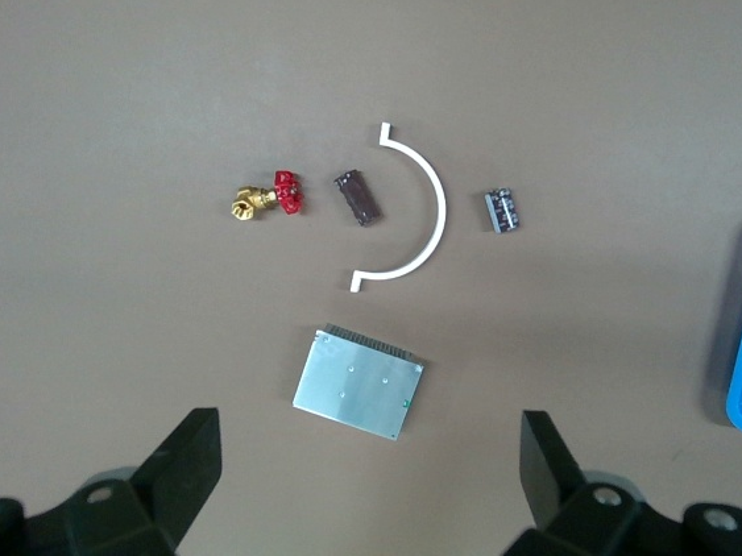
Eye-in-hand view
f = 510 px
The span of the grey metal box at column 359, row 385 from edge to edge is 0.132m.
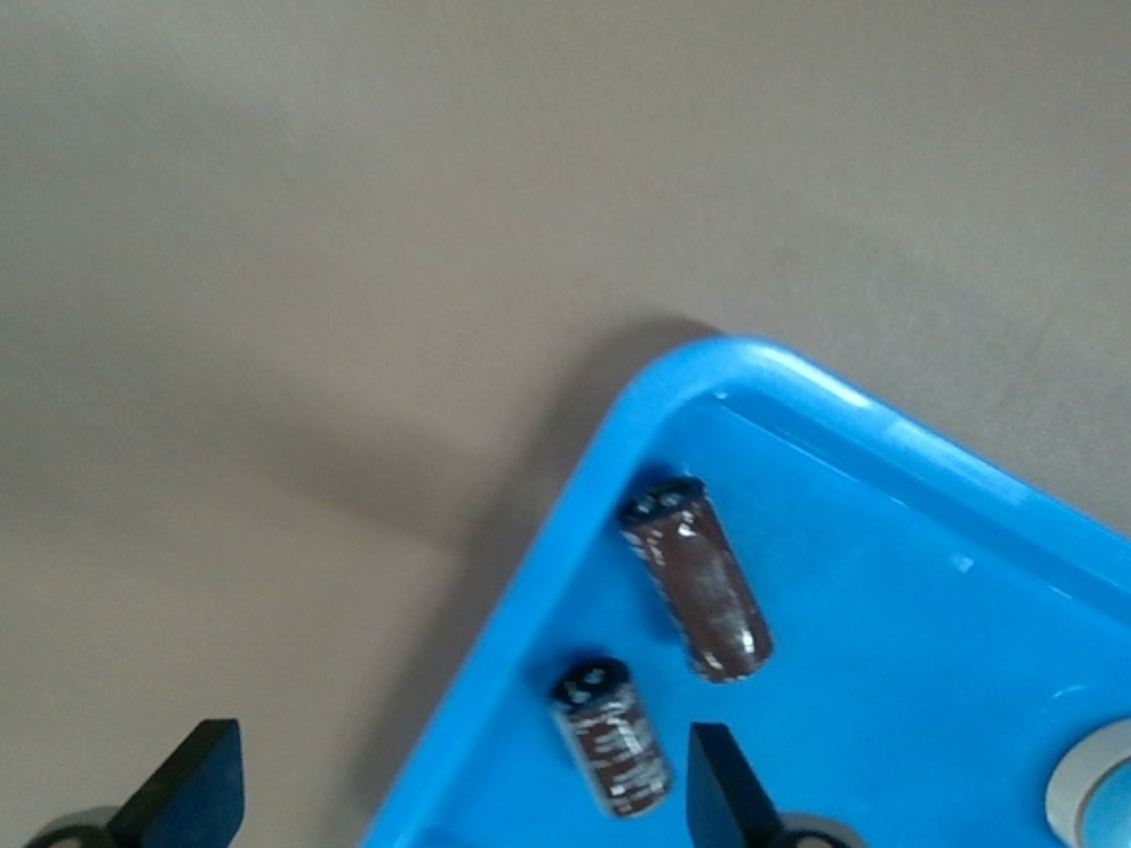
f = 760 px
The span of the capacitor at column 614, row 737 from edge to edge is 0.027m.
